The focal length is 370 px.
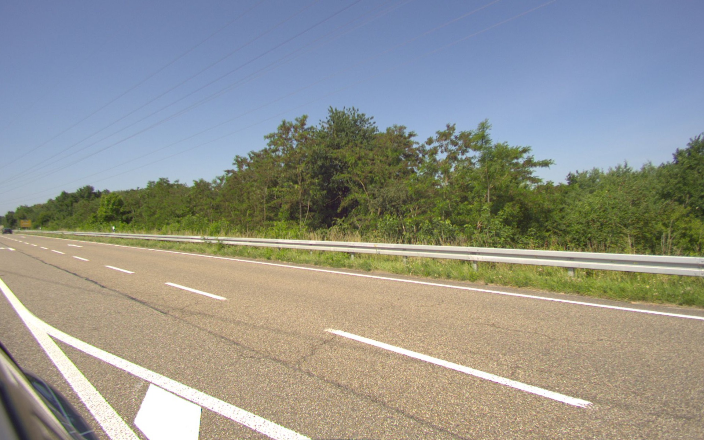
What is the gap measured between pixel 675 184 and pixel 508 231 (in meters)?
31.9

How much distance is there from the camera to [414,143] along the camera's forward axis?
2657 centimetres

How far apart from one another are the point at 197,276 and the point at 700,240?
73.0 feet

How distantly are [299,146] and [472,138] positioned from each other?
1425 cm

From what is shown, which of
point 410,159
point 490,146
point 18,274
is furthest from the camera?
point 410,159

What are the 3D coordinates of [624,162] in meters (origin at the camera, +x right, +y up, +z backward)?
(33.02, 6.43, -43.36)

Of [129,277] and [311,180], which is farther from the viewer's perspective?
[311,180]

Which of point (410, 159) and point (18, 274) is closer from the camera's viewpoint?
point (18, 274)

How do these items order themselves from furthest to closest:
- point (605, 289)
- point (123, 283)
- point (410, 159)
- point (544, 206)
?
point (410, 159) > point (544, 206) > point (123, 283) > point (605, 289)

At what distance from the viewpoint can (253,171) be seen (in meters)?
33.6

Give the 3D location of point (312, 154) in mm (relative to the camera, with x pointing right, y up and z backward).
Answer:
(-2680, 4951, -28912)

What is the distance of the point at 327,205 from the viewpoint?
31646 millimetres

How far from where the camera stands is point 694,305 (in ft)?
18.8

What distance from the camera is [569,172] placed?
51.5 meters

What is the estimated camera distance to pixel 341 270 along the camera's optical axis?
35.9 ft

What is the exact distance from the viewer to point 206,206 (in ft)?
125

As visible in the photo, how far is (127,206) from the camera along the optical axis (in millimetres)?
54967

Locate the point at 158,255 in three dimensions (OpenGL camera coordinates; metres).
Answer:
(-8.97, -1.72, -17.51)

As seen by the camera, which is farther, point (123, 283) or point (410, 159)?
point (410, 159)

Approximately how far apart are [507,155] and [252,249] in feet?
36.9

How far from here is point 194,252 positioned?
724 inches

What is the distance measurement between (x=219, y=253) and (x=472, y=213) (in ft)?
39.0

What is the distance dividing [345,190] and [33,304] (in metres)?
26.7
